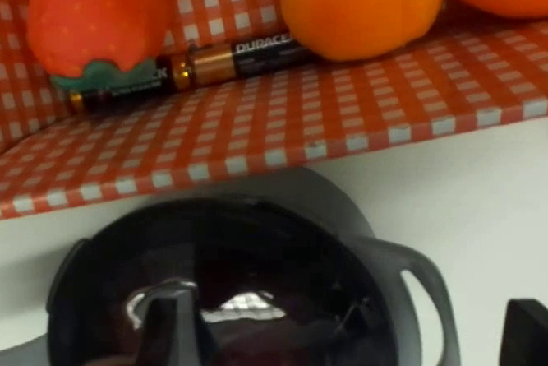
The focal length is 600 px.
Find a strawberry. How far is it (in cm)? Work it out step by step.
Location: (99, 10)
Edge pixels: (26, 20), (168, 20)
Span in pixels = 168 - 26 = 142 px
Physical span ≈ 4.8 cm
Depth = focal length × physical span / span in pixels = 600 × 4.8 / 142 = 20.3 cm
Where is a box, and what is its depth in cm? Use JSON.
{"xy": [227, 135], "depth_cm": 17.6}
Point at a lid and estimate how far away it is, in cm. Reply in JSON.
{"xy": [284, 273], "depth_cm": 17.0}
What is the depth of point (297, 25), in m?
0.21
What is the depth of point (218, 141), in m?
0.17
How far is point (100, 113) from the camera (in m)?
0.23
